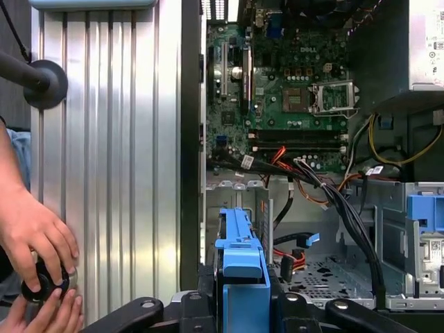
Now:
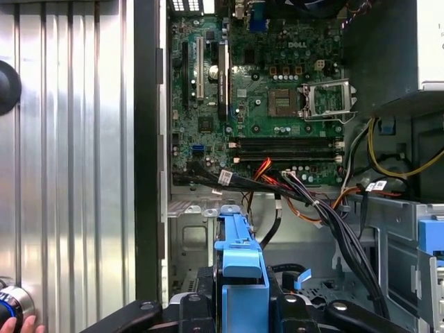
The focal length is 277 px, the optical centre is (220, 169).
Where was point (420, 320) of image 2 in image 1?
[407, 275]
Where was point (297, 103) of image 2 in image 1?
[307, 100]
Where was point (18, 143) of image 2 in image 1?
[64, 133]
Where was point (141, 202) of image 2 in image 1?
[185, 176]
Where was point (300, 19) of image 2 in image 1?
[311, 27]
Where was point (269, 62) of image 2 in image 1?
[284, 65]
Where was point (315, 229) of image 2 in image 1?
[321, 210]
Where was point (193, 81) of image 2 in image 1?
[218, 80]
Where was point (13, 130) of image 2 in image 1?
[60, 121]
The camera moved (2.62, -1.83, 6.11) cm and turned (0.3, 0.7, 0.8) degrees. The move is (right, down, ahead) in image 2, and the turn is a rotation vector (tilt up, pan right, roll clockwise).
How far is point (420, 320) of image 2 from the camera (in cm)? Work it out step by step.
In image 1: (407, 275)
Lens distortion: small
Corrected for the turn = (407, 275) rotated by (-0.3, -0.7, -0.8) degrees = (404, 273)
Shift in y = 273 - 320 = -47 px
Pixels from centre = 273 - 169 = 104 px
Depth = (focal length × move down - pixels from centre × move ahead) / shift = (277 × (-1.83) - 104 × 6.11) / (-47) = (-506.91 - 635.44) / (-47) = -1142.35 / (-47) = 24.3 cm
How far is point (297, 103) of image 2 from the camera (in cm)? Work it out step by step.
In image 1: (307, 100)
Lens distortion: small
Corrected for the turn = (307, 100) rotated by (-0.3, -0.7, -0.8) degrees = (302, 101)
Shift in x = 302 - 297 = 5 px, too small to triangulate
Depth ≈ 39.2 cm
